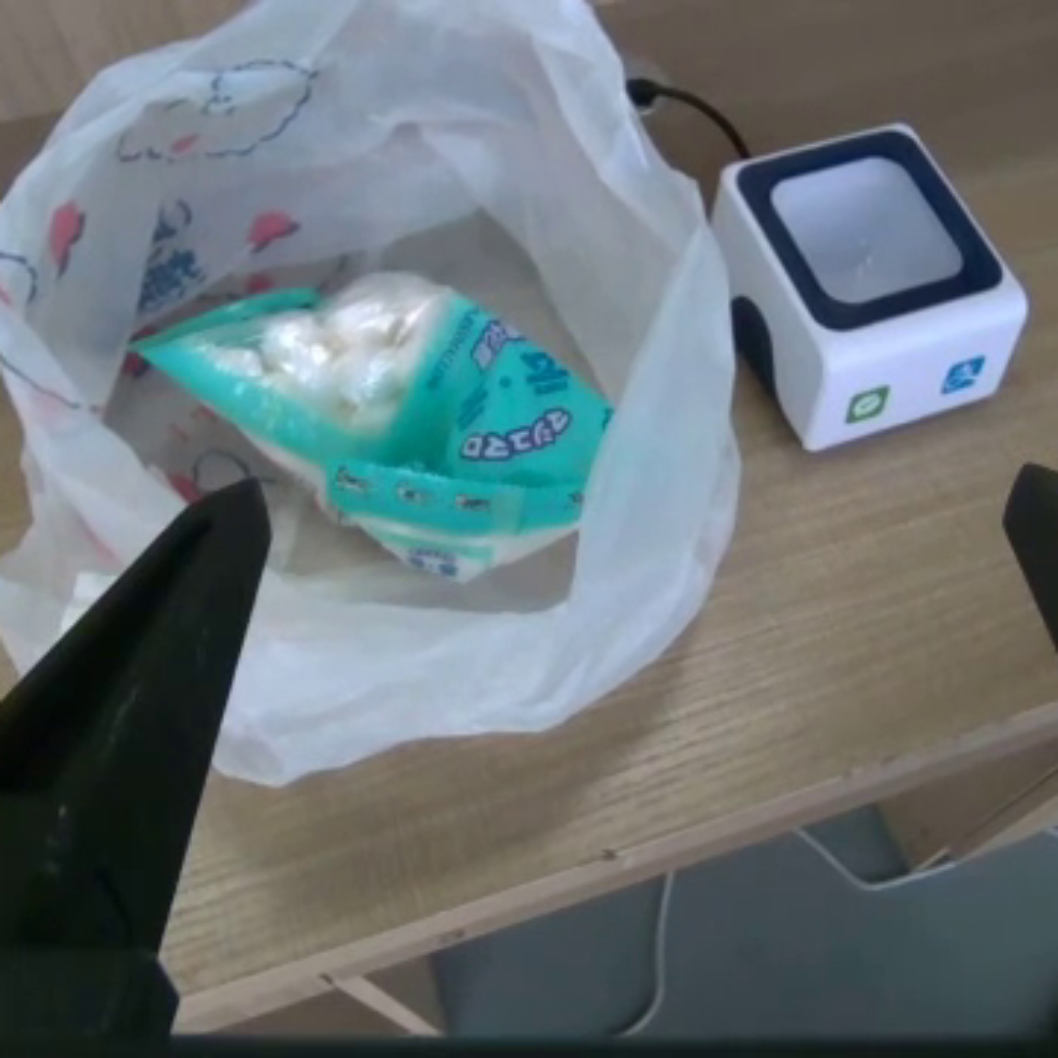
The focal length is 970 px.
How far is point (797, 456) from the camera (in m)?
0.396
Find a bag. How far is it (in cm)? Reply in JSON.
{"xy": [357, 136], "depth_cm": 42.3}
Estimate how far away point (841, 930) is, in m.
0.993
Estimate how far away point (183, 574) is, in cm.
10.2
